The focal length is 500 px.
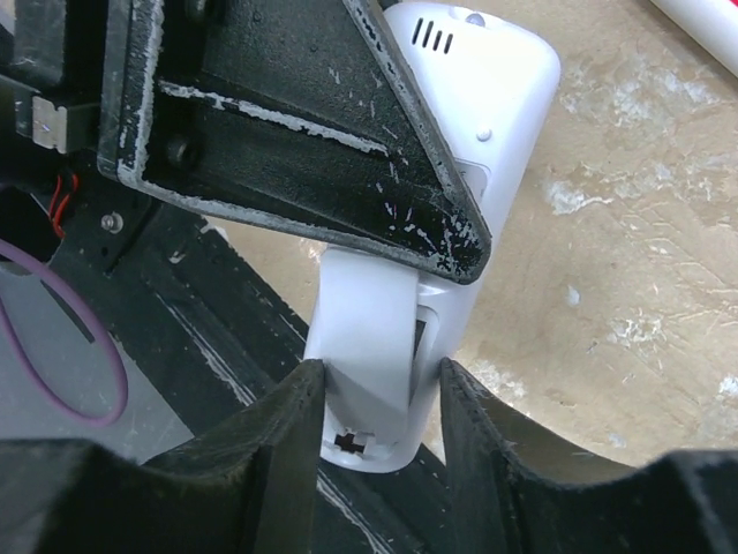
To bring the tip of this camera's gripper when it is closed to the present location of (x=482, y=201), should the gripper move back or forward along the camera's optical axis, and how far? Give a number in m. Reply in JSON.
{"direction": "back", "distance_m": 0.029}

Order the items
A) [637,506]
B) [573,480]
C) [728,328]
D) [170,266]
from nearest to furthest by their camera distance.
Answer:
[637,506] < [573,480] < [728,328] < [170,266]

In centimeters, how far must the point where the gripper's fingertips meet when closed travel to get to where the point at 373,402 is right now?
0.9

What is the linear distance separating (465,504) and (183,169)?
92 millimetres

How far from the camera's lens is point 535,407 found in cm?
24.1

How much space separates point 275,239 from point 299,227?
0.608 feet

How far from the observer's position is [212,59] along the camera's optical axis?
0.351 ft

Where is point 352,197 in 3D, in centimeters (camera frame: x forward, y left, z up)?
(11.4, 0.4, 1.8)

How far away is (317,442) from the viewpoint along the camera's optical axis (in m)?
0.116

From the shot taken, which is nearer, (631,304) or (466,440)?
(466,440)

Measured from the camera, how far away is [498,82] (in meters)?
0.110

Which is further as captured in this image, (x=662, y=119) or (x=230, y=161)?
(x=662, y=119)

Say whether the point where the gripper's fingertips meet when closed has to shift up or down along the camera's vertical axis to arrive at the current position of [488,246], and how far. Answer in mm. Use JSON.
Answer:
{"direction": "up", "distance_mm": 35}

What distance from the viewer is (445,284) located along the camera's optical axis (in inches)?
5.17

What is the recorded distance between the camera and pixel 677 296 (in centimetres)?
21.7

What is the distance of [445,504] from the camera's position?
0.855ft

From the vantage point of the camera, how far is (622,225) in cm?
22.5

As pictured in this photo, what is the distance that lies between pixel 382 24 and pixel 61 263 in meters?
0.340

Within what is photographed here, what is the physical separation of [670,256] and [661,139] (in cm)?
5.3

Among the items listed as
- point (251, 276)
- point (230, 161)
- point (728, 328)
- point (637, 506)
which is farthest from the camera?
point (251, 276)

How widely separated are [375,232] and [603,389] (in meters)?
0.169

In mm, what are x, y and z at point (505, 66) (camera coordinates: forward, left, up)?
(110, -30, 47)

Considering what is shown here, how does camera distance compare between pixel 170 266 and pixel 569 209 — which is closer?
pixel 569 209

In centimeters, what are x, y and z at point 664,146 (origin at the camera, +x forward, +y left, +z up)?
(21.8, -13.2, 5.9)

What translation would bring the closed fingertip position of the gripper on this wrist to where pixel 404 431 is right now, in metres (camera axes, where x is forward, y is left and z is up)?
(0.004, -0.006, -0.019)

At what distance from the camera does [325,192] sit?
11.5 cm

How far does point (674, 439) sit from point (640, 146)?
134mm
